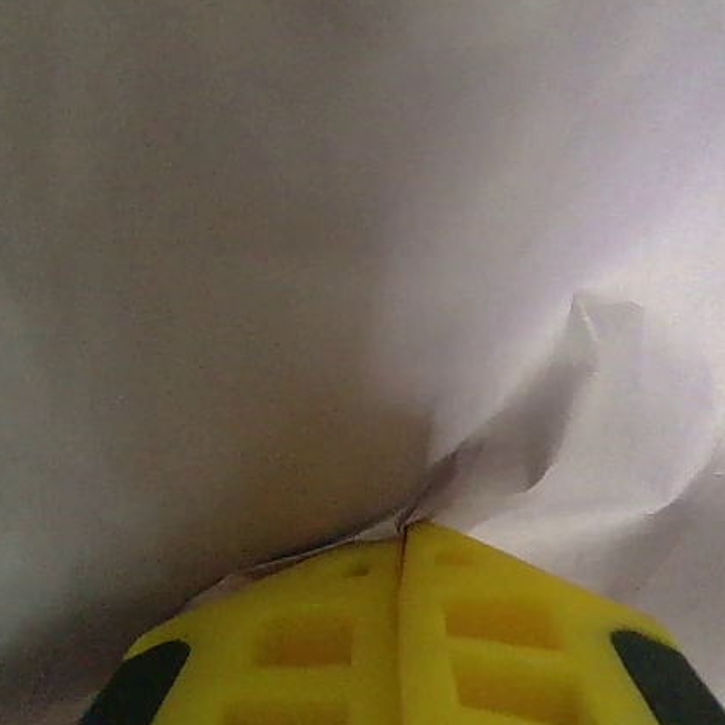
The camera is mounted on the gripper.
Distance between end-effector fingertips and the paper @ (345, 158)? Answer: 5.7 cm.
